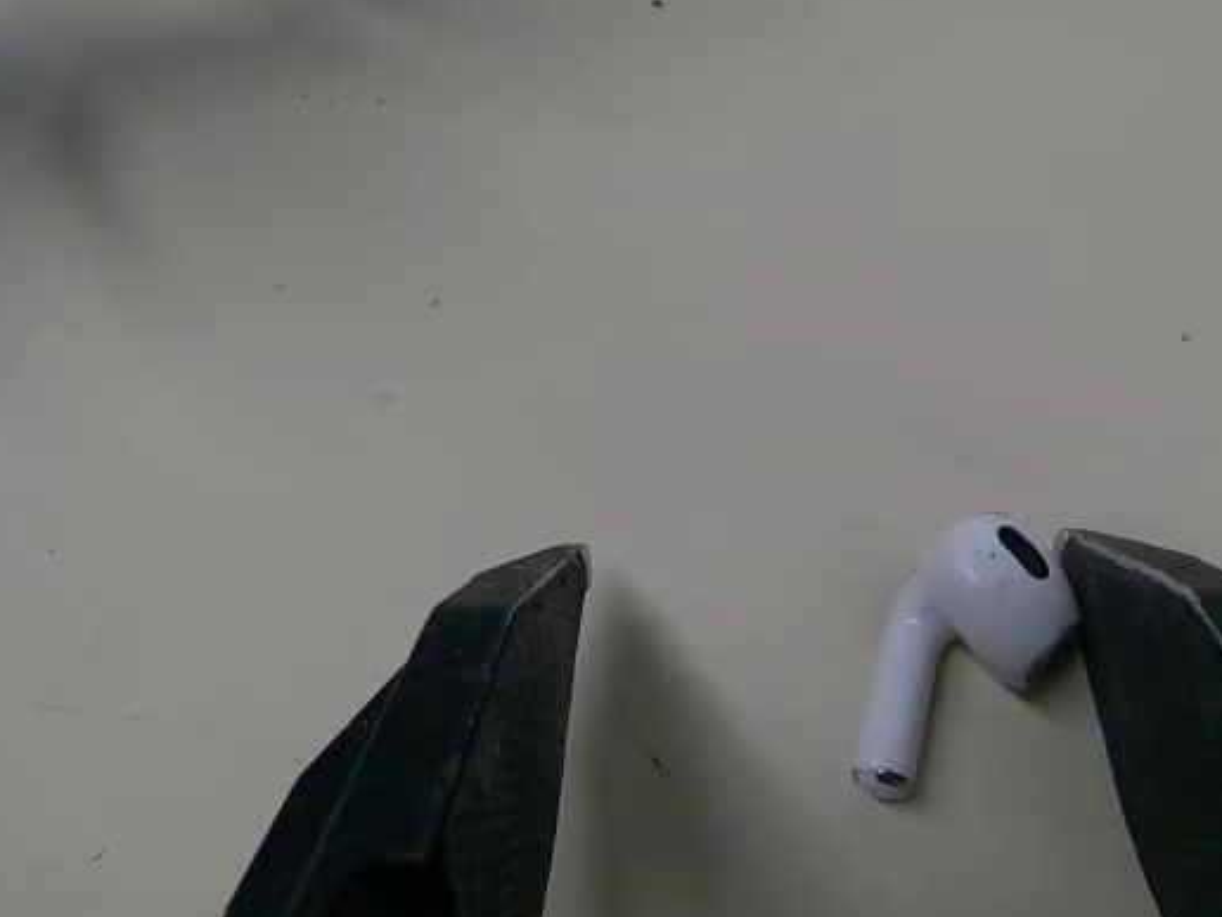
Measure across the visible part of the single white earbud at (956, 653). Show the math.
Physical span ≈ 3.5 cm
Endpoints: (861, 785), (1042, 536)
Span in the image = √((1042 − 861)² + (785 − 536)²) = 308 px
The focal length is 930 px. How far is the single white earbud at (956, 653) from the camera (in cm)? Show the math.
Depth = focal length × physical span / span in the image = 930 × 3.5 / 308 = 10.6 cm
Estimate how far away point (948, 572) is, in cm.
10.5
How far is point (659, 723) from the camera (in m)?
0.111
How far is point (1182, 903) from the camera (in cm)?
7.5
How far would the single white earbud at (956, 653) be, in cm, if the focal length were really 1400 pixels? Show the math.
Depth = focal length × physical span / span in the image = 1400 × 3.5 / 308 = 15.9 cm
